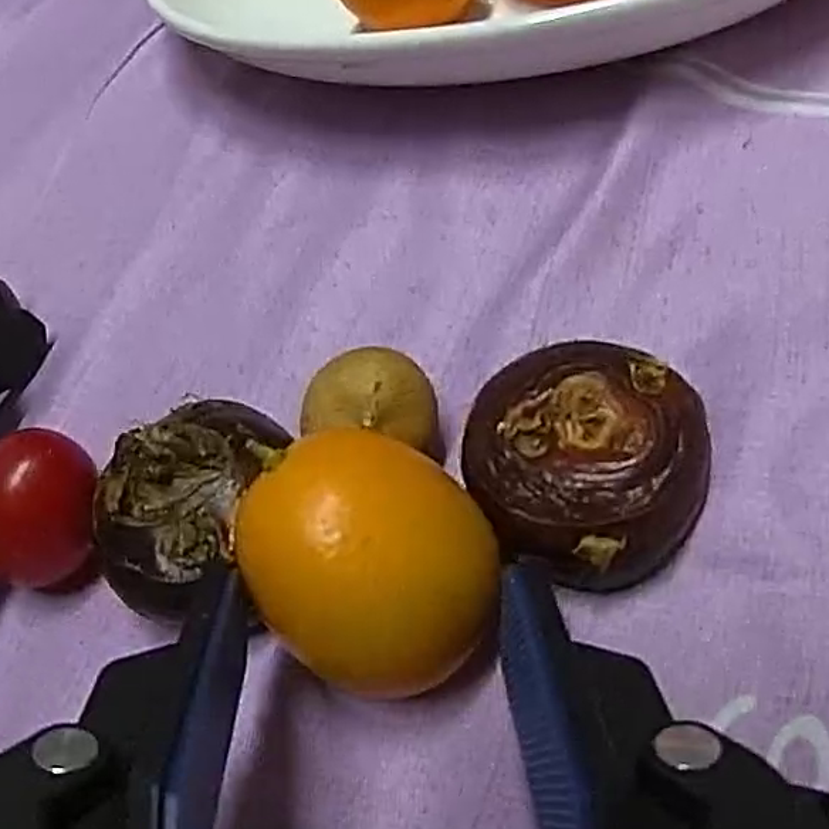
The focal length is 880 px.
Suppose someone mistakenly exchanged the positions of the tomato at 31,503 and the kumquat. Would the kumquat end up on the right or left of the tomato at 31,503 from this camera's view?
left
Which object has less sideways clearance from the picture's right border, the tomato at 31,503 or the kumquat?
the kumquat
